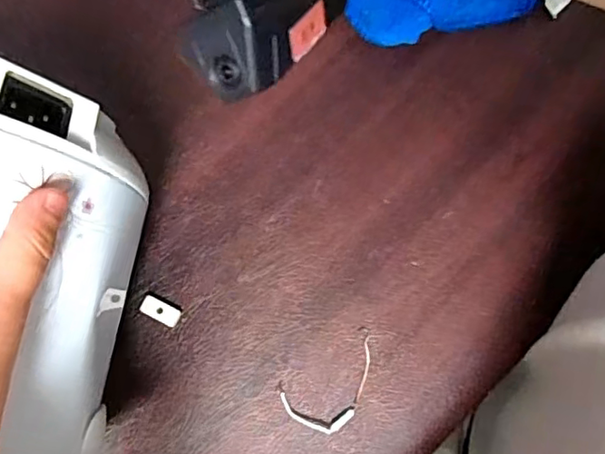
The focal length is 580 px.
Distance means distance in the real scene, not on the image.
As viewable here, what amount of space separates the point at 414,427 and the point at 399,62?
25.3 centimetres

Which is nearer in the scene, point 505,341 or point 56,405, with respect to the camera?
point 56,405

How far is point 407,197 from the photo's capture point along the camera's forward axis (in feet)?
1.311

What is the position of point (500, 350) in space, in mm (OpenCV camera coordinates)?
(130, 81, 378)

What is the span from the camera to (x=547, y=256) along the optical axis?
1.272ft

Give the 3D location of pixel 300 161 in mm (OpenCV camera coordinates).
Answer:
(-1, -46, 405)

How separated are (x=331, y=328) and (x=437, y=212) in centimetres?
10.8

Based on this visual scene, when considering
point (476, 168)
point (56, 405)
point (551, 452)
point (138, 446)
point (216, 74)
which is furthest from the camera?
point (476, 168)

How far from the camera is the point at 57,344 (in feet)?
0.810

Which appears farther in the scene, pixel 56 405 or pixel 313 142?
pixel 313 142

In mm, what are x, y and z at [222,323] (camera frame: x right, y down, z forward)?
(-53, 64, 384)

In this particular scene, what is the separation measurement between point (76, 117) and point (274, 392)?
0.214 m

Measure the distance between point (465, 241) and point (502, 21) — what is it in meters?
0.162

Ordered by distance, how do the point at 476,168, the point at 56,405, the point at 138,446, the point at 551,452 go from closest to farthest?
the point at 56,405 < the point at 551,452 < the point at 138,446 < the point at 476,168

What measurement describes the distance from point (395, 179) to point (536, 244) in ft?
0.342

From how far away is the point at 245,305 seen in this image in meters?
0.386

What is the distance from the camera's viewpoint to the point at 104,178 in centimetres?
26.0

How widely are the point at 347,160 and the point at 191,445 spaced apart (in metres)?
0.217

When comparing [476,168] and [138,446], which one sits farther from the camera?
[476,168]

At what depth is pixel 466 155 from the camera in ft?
1.346

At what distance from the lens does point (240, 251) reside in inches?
15.45

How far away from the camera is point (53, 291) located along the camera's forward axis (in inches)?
9.32

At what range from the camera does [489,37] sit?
1.373 ft
